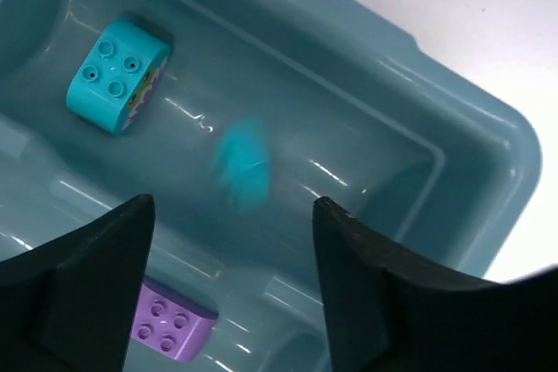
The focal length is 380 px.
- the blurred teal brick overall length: 2 in
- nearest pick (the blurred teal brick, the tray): The tray
